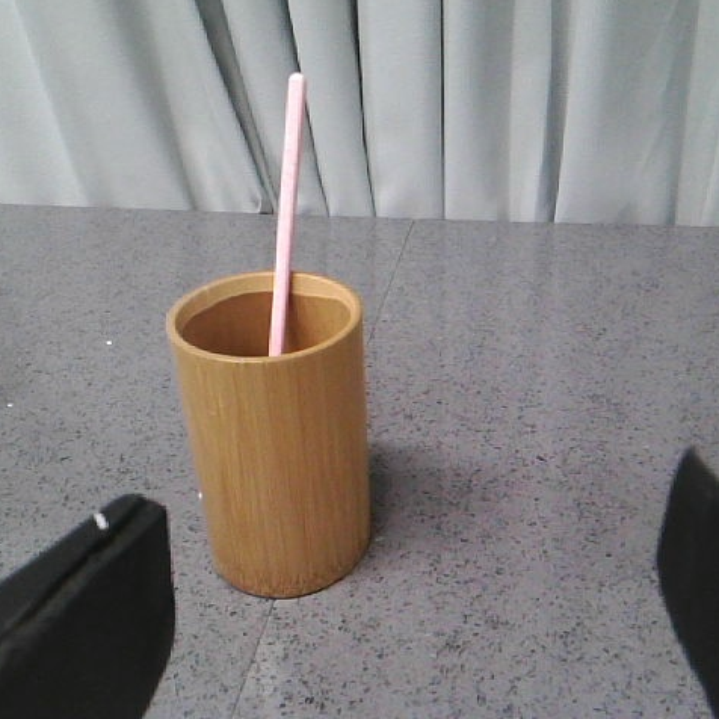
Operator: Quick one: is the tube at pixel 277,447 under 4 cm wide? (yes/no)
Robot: no
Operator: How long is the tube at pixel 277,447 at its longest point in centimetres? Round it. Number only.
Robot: 15
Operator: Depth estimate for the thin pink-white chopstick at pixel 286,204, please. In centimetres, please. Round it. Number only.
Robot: 32
